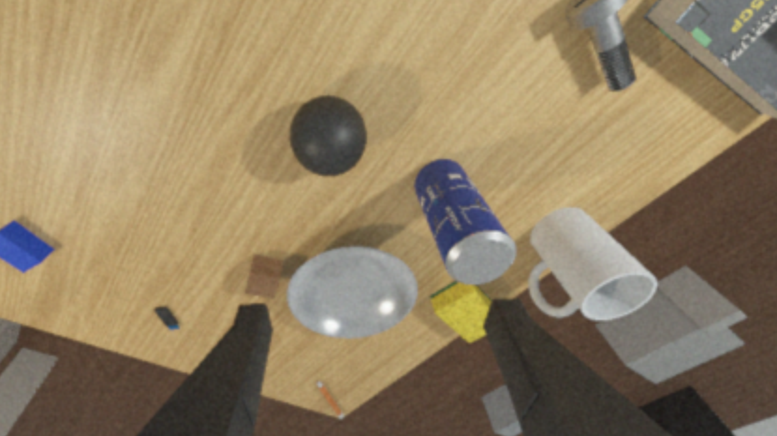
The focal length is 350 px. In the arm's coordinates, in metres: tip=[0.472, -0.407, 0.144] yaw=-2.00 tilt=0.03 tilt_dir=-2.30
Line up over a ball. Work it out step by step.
Ball: pixel (328, 135)
Going straight down, the gripper lands at: (348, 115)
Error right in the picture ≈ -0.016 m
Error up in the picture ≈ -0.010 m
Picture right, in the arm's axes = (cos(yaw), sin(yaw)) = (cos(-2.00), sin(-2.00)) = (-0.416, -0.909)
Picture up, in the arm's axes = (-sin(yaw), cos(yaw)) = (0.909, -0.416)
Move = error right * picture right + error up * picture up = -0.016 * (-0.416, -0.909) + (-0.010) * (0.909, -0.416) = (-0.002, 0.019) m
New position = tip + move = (0.472, -0.407) + (-0.002, 0.019) = (0.470, -0.388) m
Distance to move = sqrt((-0.002)^2 + 0.019^2) = 0.019 m
Lined up already (within 0.02 m)? 0.019 < 0.02, so yes
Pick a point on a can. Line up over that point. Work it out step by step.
Can: pixel (463, 223)
Going straight down, the gripper lands at: (348, 115)
Error right in the picture ≈ 0.084 m
Error up in the picture ≈ -0.063 m
Picture right, in the arm's axes = (cos(yaw), sin(yaw)) = (cos(-2.00), sin(-2.00)) = (-0.416, -0.909)
Picture up, in the arm's axes = (-sin(yaw), cos(yaw)) = (0.909, -0.416)
Move = error right * picture right + error up * picture up = 0.084 * (-0.416, -0.909) + (-0.063) * (0.909, -0.416) = (-0.092, -0.050) m
New position = tip + move = (0.472, -0.407) + (-0.092, -0.050) = (0.380, -0.457) m
Distance to move = sqrt((-0.092)^2 + (-0.050)^2) = 0.105 m
Lined up already (within 0.02 m)? 0.105 >= 0.02, so no
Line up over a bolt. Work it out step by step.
Bolt: pixel (605, 27)
Going straight down, the gripper lands at: (348, 115)
Error right in the picture ≈ 0.195 m
Error up in the picture ≈ 0.052 m
Picture right, in the arm's axes = (cos(yaw), sin(yaw)) = (cos(-2.00), sin(-2.00)) = (-0.416, -0.909)
Picture up, in the arm's axes = (-sin(yaw), cos(yaw)) = (0.909, -0.416)
Move = error right * picture right + error up * picture up = 0.195 * (-0.416, -0.909) + 0.052 * (0.909, -0.416) = (-0.034, -0.199) m
New position = tip + move = (0.472, -0.407) + (-0.034, -0.199) = (0.438, -0.606) m
Distance to move = sqrt((-0.034)^2 + (-0.199)^2) = 0.202 m
Lined up already (within 0.02 m)? 0.202 >= 0.02, so no
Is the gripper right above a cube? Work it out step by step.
Cube: pixel (264, 276)
Going straight down, the gripper lands at: (348, 115)
Error right in the picture ≈ -0.097 m
Error up in the picture ≈ -0.181 m
Picture right, in the arm's axes = (cos(yaw), sin(yaw)) = (cos(-2.00), sin(-2.00)) = (-0.416, -0.909)
Picture up, in the arm's axes = (-sin(yaw), cos(yaw)) = (0.909, -0.416)
Move = error right * picture right + error up * picture up = -0.097 * (-0.416, -0.909) + (-0.181) * (0.909, -0.416) = (-0.124, 0.163) m
New position = tip + move = (0.472, -0.407) + (-0.124, 0.163) = (0.348, -0.244) m
Distance to move = sqrt((-0.124)^2 + 0.163^2) = 0.205 m
Lined up (within 0.02 m)? 0.205 >= 0.02, so no
